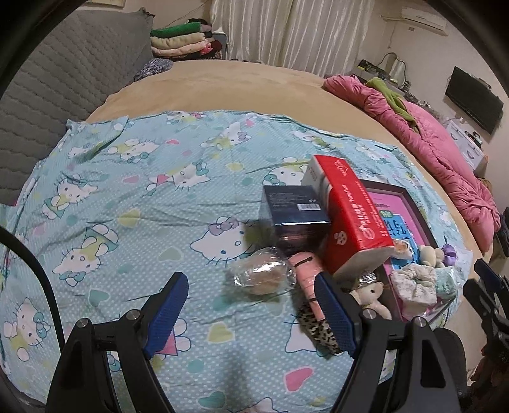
Input: Verify: width of the wrapped bun > 10 centimeters? Answer yes or no.
Output: no
Input: The dark box at [294, 211] and the wrapped bun at [259, 275]: distance? A rough figure will do. Reply in plain English.
Output: Somewhere around 9 centimeters.
Input: What's the z-distance of the sheet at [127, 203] from the camera? A rough figure will do. Reply in plain English.
Output: Somewhere near 27 centimeters.
